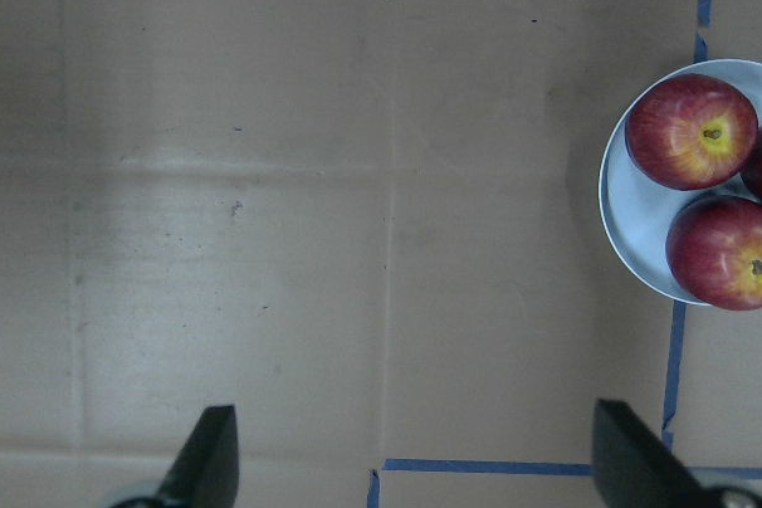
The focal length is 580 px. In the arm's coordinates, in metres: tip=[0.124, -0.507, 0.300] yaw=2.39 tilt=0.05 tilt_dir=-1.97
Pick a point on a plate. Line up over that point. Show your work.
Plate: at (638, 209)
Going straight down, the gripper lands at: (392, 262)
Error right in the picture ≈ 0.189 m
Error up in the picture ≈ 0.040 m
Picture right, in the arm's axes = (cos(yaw), sin(yaw)) = (cos(2.39), sin(2.39)) = (-0.731, 0.683)
Picture up, in the arm's axes = (-sin(yaw), cos(yaw)) = (-0.683, -0.731)
Move = error right × picture right + error up × picture up = 0.189 × (-0.731, 0.683) + 0.040 × (-0.683, -0.731) = (-0.165, 0.100) m
Goal = tip + move = (0.124, -0.507) + (-0.165, 0.100) = (-0.041, -0.407) m
Length of the move = √((-0.165)² + 0.100²) = 0.193 m
Lined up already (within 0.02 m)? 0.193 ≥ 0.02, so no
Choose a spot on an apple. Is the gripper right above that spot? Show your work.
Apple: at (690, 130)
Going straight down, the gripper lands at: (392, 262)
Error right in the picture ≈ 0.194 m
Error up in the picture ≈ 0.094 m
Picture right, in the arm's axes = (cos(yaw), sin(yaw)) = (cos(2.39), sin(2.39)) = (-0.731, 0.683)
Picture up, in the arm's axes = (-sin(yaw), cos(yaw)) = (-0.683, -0.731)
Move = error right × picture right + error up × picture up = 0.194 × (-0.731, 0.683) + 0.094 × (-0.683, -0.731) = (-0.206, 0.064) m
Goal = tip + move = (0.124, -0.507) + (-0.206, 0.064) = (-0.082, -0.443) m
Length of the move = √((-0.206)² + 0.064²) = 0.216 m
Lined up (within 0.02 m)? 0.216 ≥ 0.02, so no
